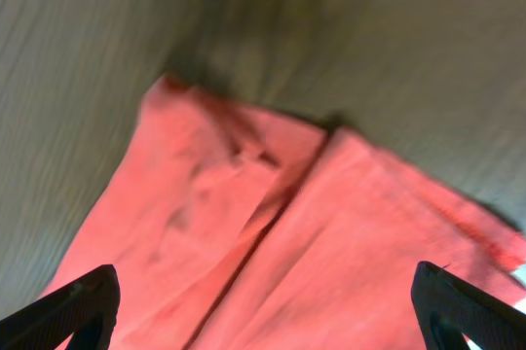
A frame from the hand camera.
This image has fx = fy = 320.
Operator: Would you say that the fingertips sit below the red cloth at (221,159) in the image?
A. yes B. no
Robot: A.
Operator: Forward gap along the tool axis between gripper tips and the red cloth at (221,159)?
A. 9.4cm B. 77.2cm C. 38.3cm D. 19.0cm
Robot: A.
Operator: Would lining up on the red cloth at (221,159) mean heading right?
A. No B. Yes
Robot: A.
